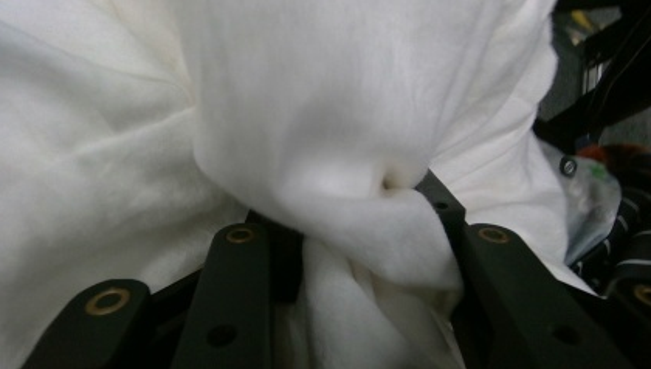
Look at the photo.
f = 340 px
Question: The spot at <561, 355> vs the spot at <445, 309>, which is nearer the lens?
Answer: The spot at <561, 355> is closer to the camera.

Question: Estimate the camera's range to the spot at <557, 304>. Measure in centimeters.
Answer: Approximately 5.3 centimeters.

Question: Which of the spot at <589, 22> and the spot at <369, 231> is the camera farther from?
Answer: The spot at <589, 22> is the more distant one.

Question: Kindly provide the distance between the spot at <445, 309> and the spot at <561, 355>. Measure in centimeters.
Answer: About 2.5 centimeters, straight-line.

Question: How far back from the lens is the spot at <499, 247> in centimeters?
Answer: I'd say 6.8 centimeters.

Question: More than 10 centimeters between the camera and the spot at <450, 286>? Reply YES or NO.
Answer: NO

